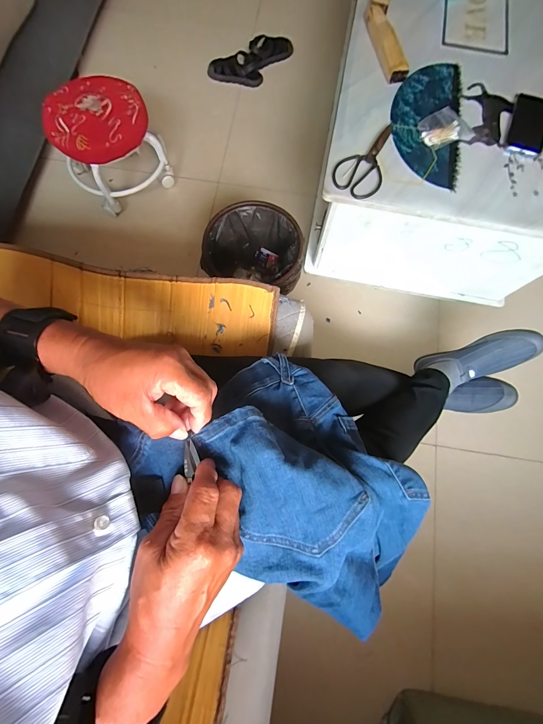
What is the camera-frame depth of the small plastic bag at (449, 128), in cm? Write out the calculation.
Opposite edges: (421, 140), (465, 121)
True span across the view ~ 10.3 cm
Span in the image = sqrt((465 - 421)**2 + (140 - 121)**2) = 48 px
Focal length ~ 300 px
Depth = focal length * true span / span in the image = 300 * 10.3 / 48 = 64.4 cm
